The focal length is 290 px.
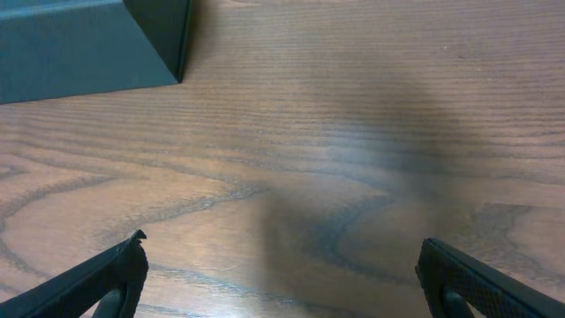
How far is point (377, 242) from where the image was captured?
0.167 metres

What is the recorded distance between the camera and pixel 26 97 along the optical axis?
246 millimetres

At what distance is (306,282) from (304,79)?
5.69 inches

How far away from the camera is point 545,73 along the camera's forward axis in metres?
0.199

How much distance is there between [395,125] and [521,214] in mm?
87

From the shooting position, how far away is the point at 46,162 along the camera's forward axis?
0.726ft

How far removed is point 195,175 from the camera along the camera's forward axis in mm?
200

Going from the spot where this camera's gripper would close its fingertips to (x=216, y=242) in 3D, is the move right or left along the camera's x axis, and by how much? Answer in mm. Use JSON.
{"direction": "left", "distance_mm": 39}

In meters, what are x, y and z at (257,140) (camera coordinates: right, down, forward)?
(-0.016, -0.013, 0.206)

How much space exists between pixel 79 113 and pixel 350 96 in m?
0.222

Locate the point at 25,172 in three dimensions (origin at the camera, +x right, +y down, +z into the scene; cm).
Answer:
(-19.8, 1.2, 22.0)

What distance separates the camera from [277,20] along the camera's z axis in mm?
255

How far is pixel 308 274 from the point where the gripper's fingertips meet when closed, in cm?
7.8

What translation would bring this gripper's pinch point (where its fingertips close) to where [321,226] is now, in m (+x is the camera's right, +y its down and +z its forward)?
(0.026, 0.007, 0.080)

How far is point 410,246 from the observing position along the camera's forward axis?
164mm

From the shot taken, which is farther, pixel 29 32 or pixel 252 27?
pixel 252 27

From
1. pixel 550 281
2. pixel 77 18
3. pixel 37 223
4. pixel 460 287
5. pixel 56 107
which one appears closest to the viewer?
pixel 460 287

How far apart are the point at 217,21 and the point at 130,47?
0.305 ft

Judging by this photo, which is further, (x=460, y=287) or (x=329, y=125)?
(x=329, y=125)

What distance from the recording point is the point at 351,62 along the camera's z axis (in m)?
0.225

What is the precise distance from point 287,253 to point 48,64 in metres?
0.223

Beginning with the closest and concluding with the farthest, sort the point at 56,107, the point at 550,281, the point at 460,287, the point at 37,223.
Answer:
the point at 460,287 → the point at 550,281 → the point at 37,223 → the point at 56,107

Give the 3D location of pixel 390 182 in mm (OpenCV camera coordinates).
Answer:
(70, 16, 181)

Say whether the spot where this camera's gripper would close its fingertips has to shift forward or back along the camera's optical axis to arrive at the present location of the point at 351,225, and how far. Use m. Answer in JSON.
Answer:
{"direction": "forward", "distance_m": 0.078}

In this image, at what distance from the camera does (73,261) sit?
7.26 inches

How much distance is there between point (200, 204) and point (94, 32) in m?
0.135
